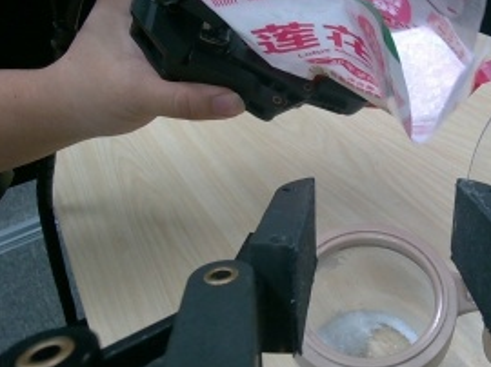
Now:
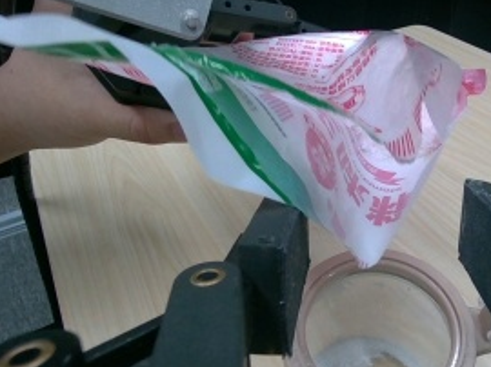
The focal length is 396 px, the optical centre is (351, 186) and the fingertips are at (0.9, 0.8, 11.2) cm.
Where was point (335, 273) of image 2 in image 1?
[328, 247]
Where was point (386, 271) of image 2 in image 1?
[377, 244]
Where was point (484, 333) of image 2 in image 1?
[465, 294]
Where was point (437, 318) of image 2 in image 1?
[424, 285]
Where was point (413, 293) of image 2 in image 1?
[403, 264]
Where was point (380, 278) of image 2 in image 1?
[373, 252]
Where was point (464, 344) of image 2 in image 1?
[446, 304]
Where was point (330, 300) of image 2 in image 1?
[327, 275]
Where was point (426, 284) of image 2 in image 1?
[414, 254]
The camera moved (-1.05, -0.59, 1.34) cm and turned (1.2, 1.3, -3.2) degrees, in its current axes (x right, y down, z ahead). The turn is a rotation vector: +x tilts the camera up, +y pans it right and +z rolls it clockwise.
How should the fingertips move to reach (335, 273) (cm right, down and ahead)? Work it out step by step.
Same point in image 1: (328, 247)
Lens distortion: small
With the camera's turn undone = (328, 247) rotated by (-1.2, -1.3, 3.2) degrees = (315, 254)
Disparity in x = 315 - 335 = -20 px
Pixels from centre = 315 - 351 = -36 px
Depth = (focal length * move right - pixels from centre * move ahead) / disparity = (396 * (-1.05) - (-36) * 1.34) / (-20) = (-415.8 - (-48.24)) / (-20) = -367.56 / (-20) = 18.4 cm
Right of the camera = (x - centre x) * depth / focal length = (335 - 351) * 18.4 / 396 = -0.7 cm
Down from the camera = (y - centre y) * depth / focal length = (273 - 186) * 18.4 / 396 = 4.0 cm
From the fingertips = (right, down, depth) - fingertips = (-0.7, 4.0, 18.4) - (0.9, 0.8, 11.2) = (-1.6, 3.2, 7.2) cm
Is that point where the fingertips would close? no
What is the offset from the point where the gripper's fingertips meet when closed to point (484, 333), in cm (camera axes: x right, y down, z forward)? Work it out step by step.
Same point in image 1: (465, 294)
Lens distortion: small
With the camera's turn undone = (465, 294) rotated by (-1.2, -1.3, 3.2) degrees = (450, 308)
Disparity in x = 450 - 484 = -34 px
Pixels from centre = 450 - 351 = 99 px
Depth = (focal length * move right - pixels from centre * move ahead) / disparity = (396 * (-1.05) - 99 * 1.34) / (-34) = (-415.8 - 132.66) / (-34) = -548.46 / (-34) = 16.1 cm
Right of the camera = (x - centre x) * depth / focal length = (484 - 351) * 16.1 / 396 = 5.4 cm
Down from the camera = (y - centre y) * depth / focal length = (333 - 186) * 16.1 / 396 = 6.0 cm
From the fingertips = (right, down, depth) - fingertips = (5.4, 6.0, 16.1) - (0.9, 0.8, 11.2) = (4.5, 5.2, 4.9) cm
Is that point where the fingertips would close? no
